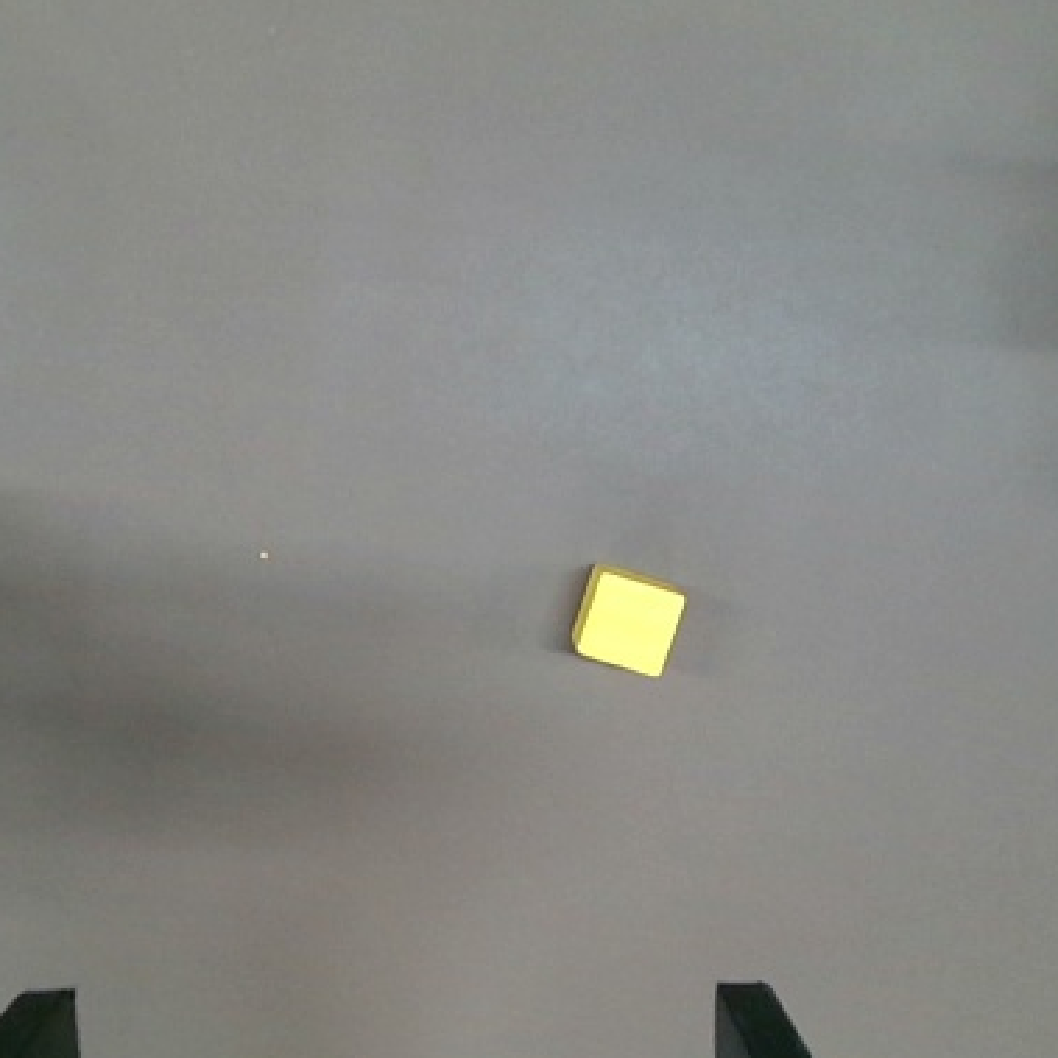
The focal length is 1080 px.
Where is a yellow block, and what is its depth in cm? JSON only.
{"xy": [626, 621], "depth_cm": 60.8}
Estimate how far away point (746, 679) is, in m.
0.659
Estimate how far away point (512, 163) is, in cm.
61.5
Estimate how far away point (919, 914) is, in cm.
67.8
